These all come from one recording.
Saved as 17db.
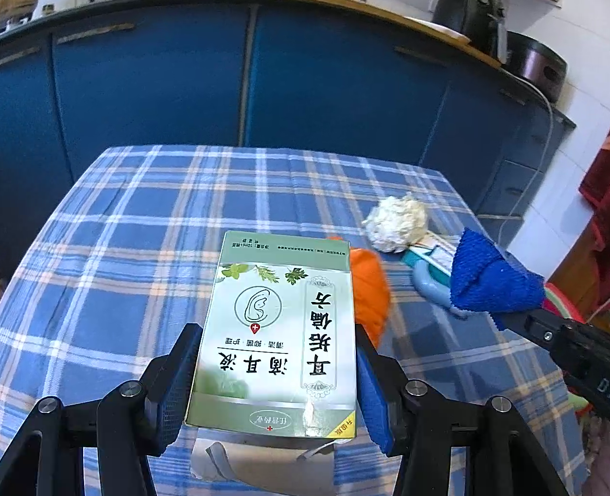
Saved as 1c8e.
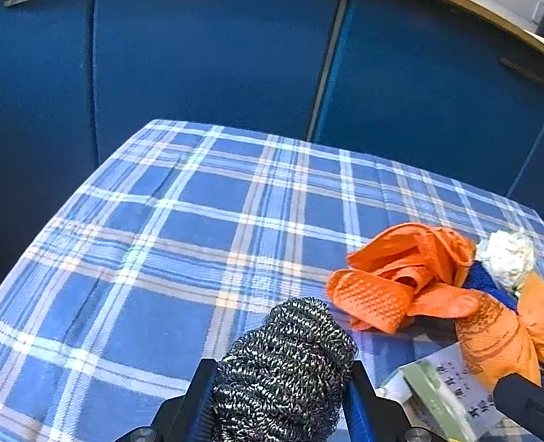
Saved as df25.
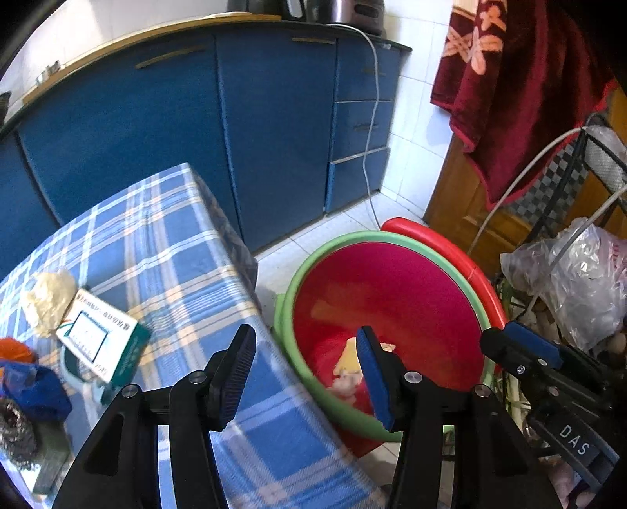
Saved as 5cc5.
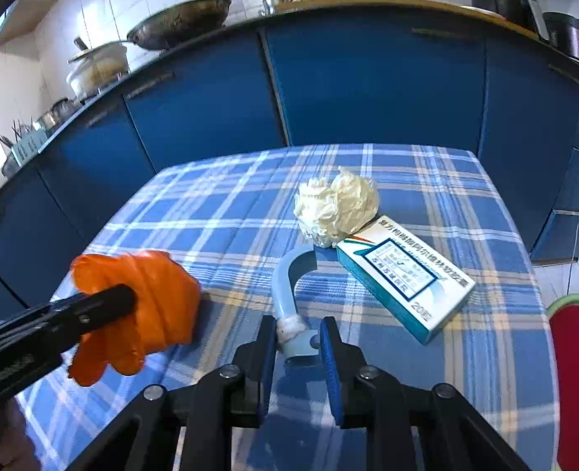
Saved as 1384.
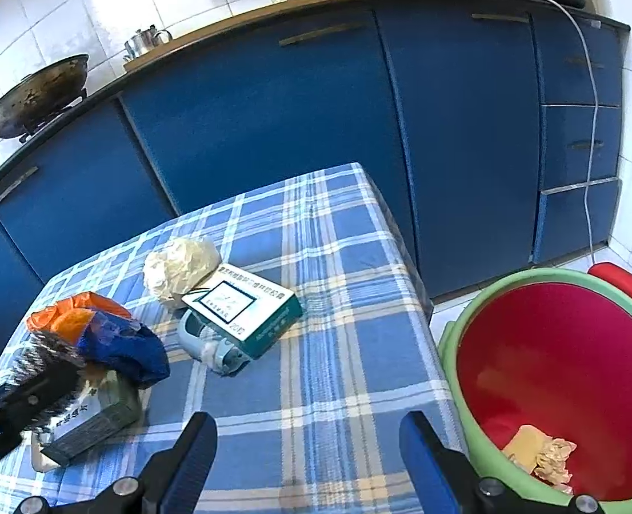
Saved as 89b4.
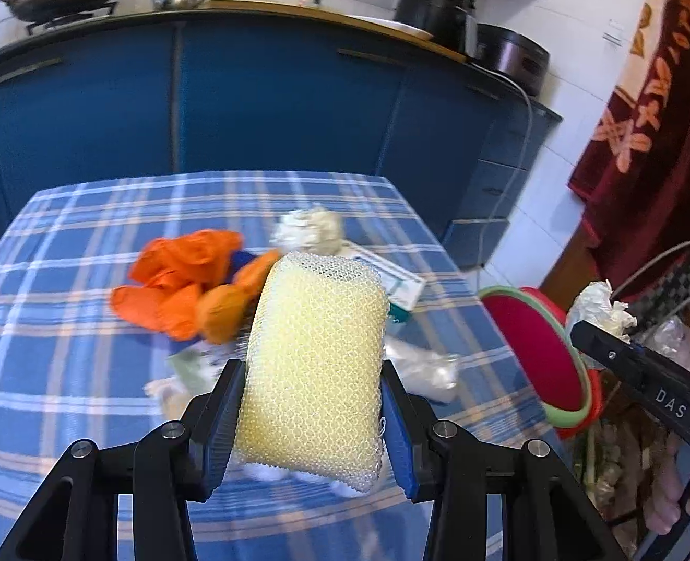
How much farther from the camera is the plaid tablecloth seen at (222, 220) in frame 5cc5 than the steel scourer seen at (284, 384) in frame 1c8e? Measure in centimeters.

17.5 centimetres.

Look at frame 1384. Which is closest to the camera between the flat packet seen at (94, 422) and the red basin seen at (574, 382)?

The flat packet.

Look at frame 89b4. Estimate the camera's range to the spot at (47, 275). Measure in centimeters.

20.8 centimetres.

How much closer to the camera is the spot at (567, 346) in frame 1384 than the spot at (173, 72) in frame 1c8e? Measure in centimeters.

20.8 centimetres.

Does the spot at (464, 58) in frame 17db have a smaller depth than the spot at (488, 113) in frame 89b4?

Yes.

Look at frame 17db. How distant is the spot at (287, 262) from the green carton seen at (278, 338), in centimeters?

3.2 centimetres.

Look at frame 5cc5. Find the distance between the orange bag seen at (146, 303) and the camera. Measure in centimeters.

13.1 centimetres.

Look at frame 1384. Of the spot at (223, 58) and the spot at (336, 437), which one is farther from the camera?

The spot at (223, 58).

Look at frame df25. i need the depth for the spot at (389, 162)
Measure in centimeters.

105.1 centimetres.

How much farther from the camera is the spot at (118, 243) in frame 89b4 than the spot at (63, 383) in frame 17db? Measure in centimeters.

12.6 centimetres.

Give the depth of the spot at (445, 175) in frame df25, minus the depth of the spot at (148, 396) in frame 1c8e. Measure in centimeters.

64.5 centimetres.

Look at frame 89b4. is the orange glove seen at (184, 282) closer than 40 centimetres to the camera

Yes.

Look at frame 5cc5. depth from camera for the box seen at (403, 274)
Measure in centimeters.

14.4 centimetres.

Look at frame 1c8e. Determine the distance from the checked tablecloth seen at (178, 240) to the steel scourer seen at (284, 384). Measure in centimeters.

17.6 centimetres.

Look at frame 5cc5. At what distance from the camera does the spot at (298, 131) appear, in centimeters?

52.3 centimetres.

